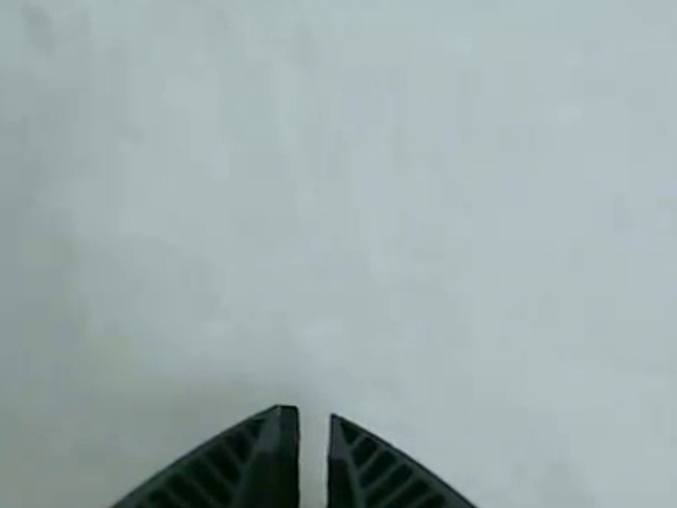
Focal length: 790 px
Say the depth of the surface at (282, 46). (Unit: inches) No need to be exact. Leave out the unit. 6
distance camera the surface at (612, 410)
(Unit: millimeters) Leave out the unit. 147
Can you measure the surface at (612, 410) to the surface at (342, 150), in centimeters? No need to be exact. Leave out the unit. 7
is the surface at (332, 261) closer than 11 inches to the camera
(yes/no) yes
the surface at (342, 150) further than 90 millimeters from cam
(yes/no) yes
